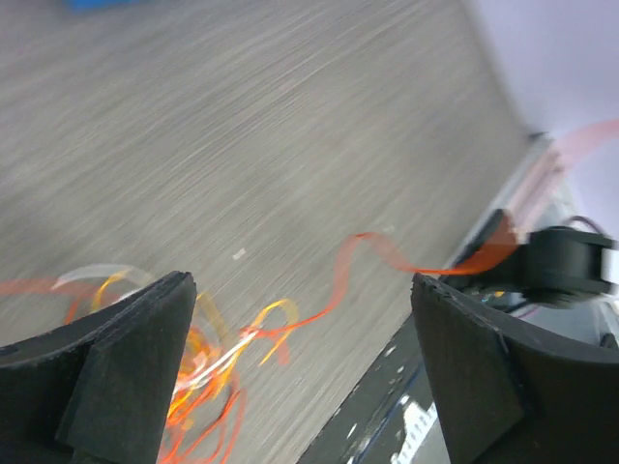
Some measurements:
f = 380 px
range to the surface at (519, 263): 0.450 m
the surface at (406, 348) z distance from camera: 0.442 m
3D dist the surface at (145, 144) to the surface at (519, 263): 0.422 m
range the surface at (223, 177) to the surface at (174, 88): 0.082 m
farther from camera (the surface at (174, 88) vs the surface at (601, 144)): the surface at (601, 144)
